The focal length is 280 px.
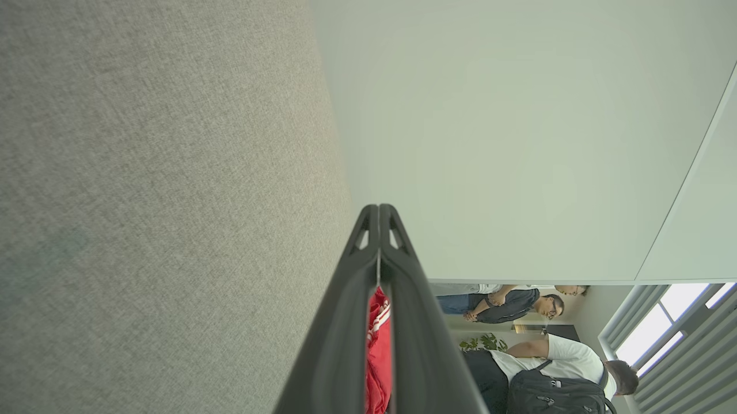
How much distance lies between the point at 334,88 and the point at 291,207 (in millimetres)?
526

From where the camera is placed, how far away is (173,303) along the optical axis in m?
0.15

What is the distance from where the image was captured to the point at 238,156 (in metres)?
0.19

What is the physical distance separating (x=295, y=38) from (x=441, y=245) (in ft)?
2.40

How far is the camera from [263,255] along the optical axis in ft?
0.70

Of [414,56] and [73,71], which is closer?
[73,71]

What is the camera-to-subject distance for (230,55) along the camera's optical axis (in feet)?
0.59

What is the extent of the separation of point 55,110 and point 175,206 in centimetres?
6.2

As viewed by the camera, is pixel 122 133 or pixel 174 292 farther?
pixel 174 292

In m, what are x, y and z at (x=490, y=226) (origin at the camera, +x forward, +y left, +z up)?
(0.801, -0.346, -0.079)

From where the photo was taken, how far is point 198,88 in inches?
6.18

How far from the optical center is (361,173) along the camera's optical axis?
32.06 inches

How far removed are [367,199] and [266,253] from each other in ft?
2.07

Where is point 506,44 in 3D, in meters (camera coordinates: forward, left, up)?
(0.565, -0.280, 0.312)

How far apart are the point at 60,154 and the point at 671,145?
959mm

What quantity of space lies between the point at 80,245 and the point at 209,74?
0.11 m

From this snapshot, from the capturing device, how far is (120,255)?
0.12 meters

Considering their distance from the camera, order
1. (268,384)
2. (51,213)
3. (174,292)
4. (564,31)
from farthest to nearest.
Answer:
(564,31) → (268,384) → (174,292) → (51,213)

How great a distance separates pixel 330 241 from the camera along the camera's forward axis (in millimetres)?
343

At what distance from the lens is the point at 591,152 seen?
2.109 ft

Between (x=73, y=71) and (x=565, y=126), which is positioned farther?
(x=565, y=126)

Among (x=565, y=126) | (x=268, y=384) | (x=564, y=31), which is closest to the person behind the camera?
(x=268, y=384)

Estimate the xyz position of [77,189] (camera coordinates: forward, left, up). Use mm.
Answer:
(107, 115, 3)
